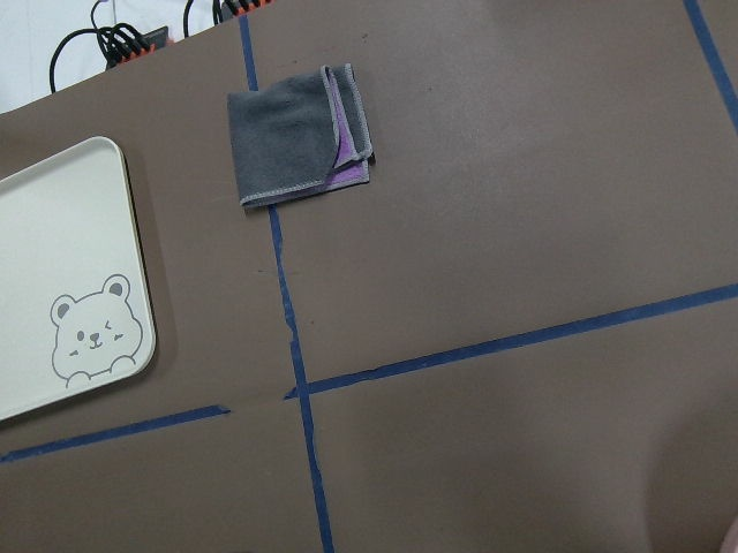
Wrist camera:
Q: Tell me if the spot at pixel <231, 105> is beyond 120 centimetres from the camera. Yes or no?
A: No.
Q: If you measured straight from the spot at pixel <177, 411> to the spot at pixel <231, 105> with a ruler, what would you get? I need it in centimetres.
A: 30.5 centimetres.
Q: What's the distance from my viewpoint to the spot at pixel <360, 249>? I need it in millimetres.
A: 487 millimetres.
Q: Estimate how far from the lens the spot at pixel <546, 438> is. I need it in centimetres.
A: 41.7 centimetres.
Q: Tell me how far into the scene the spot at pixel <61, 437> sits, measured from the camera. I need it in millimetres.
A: 539 millimetres.
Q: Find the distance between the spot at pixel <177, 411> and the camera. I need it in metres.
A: 0.509 metres.
